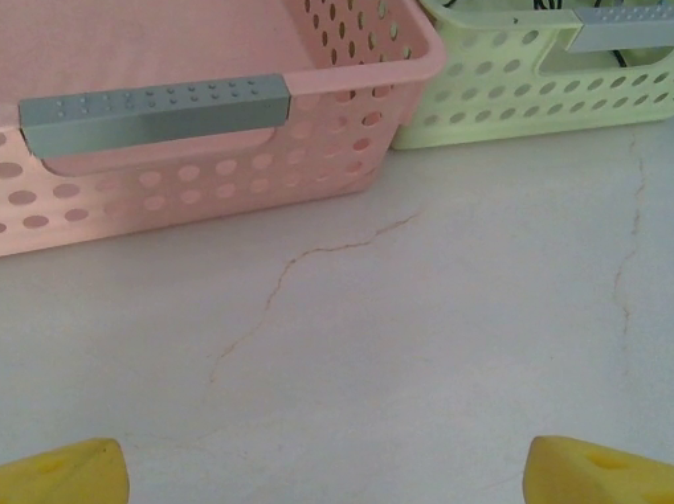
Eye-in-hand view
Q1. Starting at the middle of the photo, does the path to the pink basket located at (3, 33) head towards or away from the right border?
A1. away from

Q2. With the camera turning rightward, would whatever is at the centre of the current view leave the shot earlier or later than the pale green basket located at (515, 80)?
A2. earlier

